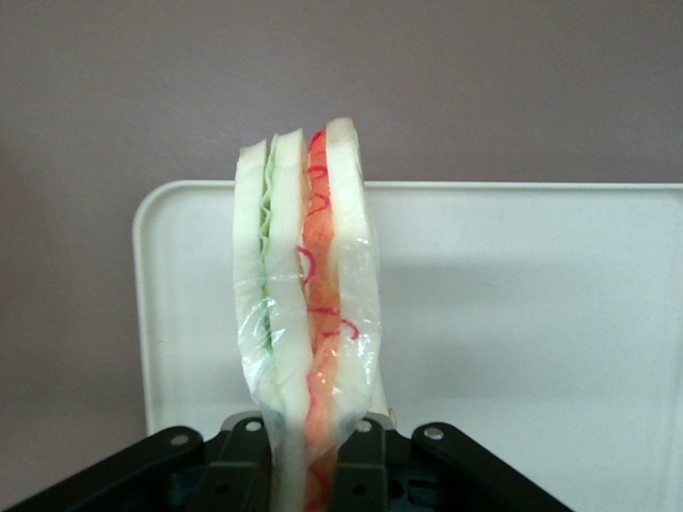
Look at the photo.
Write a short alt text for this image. A black gripper holds a wrapped sandwich over a white tray.
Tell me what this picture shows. Black gripper jaws are holding a wedge-shaped sandwich in clear plastic, with green and orange-red fillings, above a white tray on a plain grayish-brown surface.
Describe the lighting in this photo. Dim and soft
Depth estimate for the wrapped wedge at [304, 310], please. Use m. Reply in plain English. It's about 0.120m away.
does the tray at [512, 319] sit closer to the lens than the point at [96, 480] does no
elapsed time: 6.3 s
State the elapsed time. 6.3 s
